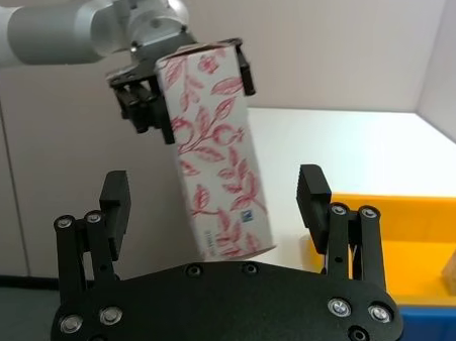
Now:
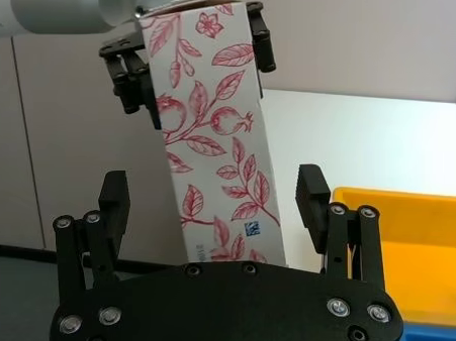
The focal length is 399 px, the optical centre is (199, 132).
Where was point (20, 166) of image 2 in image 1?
[3, 193]
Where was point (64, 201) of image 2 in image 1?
[48, 225]
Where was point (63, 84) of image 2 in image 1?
[45, 110]
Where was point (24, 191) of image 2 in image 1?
[8, 217]
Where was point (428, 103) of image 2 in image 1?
[390, 114]
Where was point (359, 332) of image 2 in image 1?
on the gripper
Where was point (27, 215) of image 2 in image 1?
[11, 241]
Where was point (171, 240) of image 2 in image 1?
[156, 258]
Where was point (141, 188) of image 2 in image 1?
hidden
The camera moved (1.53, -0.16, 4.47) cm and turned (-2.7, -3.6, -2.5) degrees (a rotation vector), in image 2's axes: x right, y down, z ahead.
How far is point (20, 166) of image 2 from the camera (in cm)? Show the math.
Match in image 1: (3, 193)
Lens distortion: small
Without the rotation = (3, 193) rotated by (2.7, 3.6, 2.5) degrees = (32, 165)
Parallax in x = 32 - 20 = 12 px
Pixels from centre = 32 - 199 = -167 px
Depth = (focal length * move right - pixels from centre * move ahead) / parallax = (399 * 1.53 - (-167) * 4.47) / 12 = (610.47 - (-746.49)) / 12 = 1356.96 / 12 = 113.1 cm
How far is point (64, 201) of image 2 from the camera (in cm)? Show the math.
Match in image 1: (48, 225)
Lens distortion: small
Without the rotation = (48, 225) rotated by (2.7, 3.6, 2.5) degrees = (74, 198)
Parallax in x = 74 - 64 = 10 px
Pixels from centre = 74 - 199 = -125 px
Depth = (focal length * move right - pixels from centre * move ahead) / parallax = (399 * 1.53 - (-125) * 4.47) / 10 = (610.47 - (-558.75)) / 10 = 1169.22 / 10 = 116.9 cm
